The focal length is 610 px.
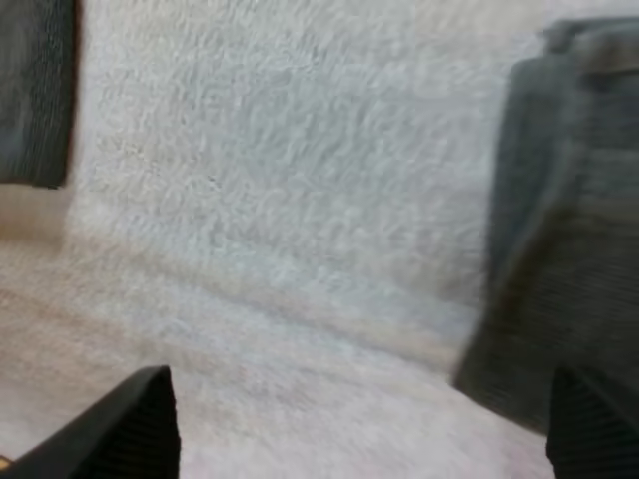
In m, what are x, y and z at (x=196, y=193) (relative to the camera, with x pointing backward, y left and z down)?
(-0.319, 0.068, -0.029)

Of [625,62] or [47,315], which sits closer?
[625,62]

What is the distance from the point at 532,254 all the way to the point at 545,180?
0.093 feet

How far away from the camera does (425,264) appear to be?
0.26m

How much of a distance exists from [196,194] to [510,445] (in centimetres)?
19.3

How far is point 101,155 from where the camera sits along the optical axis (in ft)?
1.17

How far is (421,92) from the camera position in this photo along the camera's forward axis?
253mm

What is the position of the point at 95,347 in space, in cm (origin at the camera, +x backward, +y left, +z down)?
(-36.7, 13.9, 5.9)

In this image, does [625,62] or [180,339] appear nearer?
[625,62]

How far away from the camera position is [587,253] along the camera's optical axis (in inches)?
8.63

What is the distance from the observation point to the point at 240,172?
0.996 ft

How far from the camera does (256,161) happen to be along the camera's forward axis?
0.30 metres

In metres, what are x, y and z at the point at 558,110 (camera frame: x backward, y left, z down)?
(-0.224, -0.085, -0.051)

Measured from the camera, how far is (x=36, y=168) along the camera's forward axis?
36.2 centimetres

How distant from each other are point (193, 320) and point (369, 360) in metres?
0.11

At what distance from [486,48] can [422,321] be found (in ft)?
0.37

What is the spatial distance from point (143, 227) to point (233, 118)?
0.286 ft

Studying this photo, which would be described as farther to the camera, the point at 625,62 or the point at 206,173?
the point at 206,173

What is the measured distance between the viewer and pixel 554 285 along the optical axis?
0.750 ft

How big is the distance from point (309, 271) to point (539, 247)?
10.5 centimetres

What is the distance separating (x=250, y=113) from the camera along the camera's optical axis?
297 mm
